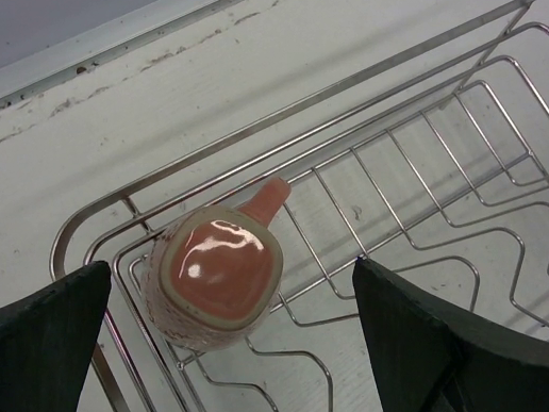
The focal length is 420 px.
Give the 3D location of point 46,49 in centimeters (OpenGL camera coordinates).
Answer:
(-16.4, 11.2, -28.6)

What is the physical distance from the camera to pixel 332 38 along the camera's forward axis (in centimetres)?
31.5

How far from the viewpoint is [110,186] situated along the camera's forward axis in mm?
265

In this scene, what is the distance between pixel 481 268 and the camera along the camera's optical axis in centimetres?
30.3

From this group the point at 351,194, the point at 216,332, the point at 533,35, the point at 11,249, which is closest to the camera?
the point at 216,332

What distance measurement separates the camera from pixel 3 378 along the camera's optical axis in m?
0.08

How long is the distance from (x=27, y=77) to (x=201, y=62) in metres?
0.12

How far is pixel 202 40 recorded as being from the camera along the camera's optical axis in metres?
0.29

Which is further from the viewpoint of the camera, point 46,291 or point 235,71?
point 235,71

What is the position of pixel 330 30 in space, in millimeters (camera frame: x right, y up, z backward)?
(43, 135, -316)

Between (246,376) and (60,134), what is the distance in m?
0.20

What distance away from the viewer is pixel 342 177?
29.5 cm

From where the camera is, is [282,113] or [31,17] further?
[31,17]

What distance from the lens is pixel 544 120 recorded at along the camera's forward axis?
0.34 metres

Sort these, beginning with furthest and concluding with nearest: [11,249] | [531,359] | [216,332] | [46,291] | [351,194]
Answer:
[351,194], [11,249], [216,332], [46,291], [531,359]

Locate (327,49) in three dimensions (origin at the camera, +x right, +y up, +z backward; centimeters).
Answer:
(4.0, 11.9, -31.2)

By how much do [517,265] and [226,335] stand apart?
0.25 meters

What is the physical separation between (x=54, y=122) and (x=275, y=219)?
6.28 inches

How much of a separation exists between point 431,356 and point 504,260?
10.08 inches

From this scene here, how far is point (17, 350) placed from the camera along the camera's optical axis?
0.278 ft

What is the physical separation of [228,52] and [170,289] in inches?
8.03

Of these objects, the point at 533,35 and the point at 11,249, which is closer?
the point at 11,249

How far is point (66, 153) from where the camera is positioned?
0.26 metres
